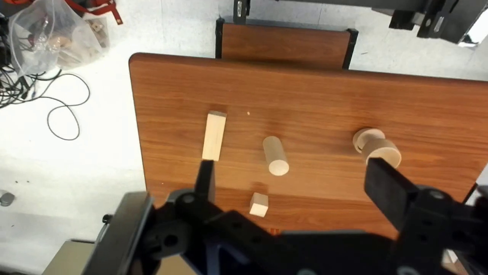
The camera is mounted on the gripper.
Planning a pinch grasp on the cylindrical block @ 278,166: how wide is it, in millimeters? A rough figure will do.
30 millimeters

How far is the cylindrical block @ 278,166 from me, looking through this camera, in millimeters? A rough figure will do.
426 millimeters

